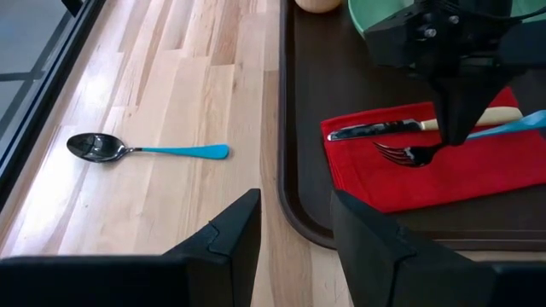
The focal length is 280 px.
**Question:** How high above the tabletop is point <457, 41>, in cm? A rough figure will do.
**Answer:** about 13 cm

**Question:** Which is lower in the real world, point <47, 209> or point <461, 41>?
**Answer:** point <47, 209>

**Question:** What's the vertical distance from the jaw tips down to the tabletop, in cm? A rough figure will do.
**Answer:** about 18 cm

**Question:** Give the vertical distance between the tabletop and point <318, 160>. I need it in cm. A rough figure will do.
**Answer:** about 0 cm

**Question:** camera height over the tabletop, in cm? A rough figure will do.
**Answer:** about 28 cm

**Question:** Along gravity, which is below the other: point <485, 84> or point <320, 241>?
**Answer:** point <320, 241>

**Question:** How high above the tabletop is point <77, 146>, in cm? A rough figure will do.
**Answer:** about 2 cm

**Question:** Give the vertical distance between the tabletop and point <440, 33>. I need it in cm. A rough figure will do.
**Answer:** about 14 cm

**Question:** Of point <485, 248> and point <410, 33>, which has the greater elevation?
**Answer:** point <410, 33>

